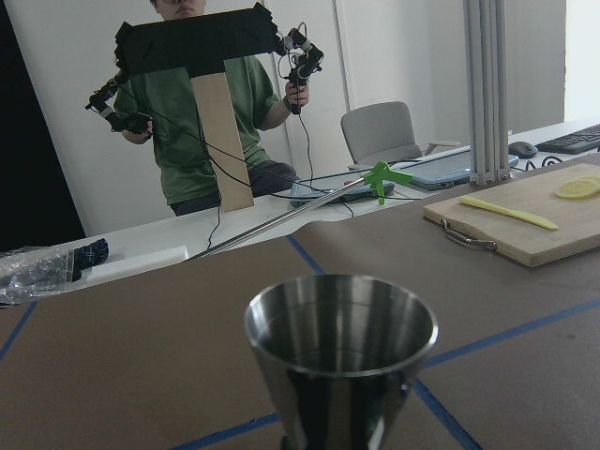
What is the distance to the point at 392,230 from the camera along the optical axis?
680 millimetres

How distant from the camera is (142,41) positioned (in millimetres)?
1134

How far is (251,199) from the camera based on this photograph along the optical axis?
51.47 inches

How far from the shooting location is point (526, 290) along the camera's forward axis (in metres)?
0.460

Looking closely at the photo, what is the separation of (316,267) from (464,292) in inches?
7.90

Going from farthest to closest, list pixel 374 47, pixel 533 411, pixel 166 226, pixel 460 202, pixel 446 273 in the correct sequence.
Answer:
pixel 374 47 → pixel 166 226 → pixel 460 202 → pixel 446 273 → pixel 533 411

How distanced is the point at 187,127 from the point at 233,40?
1.504ft

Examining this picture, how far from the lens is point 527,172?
2.701 ft

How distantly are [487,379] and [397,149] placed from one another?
6.861 ft

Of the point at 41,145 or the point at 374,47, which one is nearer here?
the point at 41,145

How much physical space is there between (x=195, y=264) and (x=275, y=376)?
1.724ft

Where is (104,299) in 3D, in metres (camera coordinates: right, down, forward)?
(-0.279, 0.103, 0.621)

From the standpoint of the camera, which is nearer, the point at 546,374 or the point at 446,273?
the point at 546,374

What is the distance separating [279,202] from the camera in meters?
1.303

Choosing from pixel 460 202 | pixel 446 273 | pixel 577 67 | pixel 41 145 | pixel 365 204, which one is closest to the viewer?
pixel 446 273

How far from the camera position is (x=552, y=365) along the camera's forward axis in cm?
35.2

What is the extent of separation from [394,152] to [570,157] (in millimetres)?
1120

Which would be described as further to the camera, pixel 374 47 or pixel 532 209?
pixel 374 47

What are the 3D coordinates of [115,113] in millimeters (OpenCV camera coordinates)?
(-594, -366, 1402)

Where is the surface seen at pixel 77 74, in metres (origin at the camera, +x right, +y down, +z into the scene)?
(-1.130, -0.775, 2.203)

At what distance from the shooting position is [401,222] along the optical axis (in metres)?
0.703

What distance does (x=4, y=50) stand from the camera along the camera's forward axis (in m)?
2.009

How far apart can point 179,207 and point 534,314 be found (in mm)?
1353
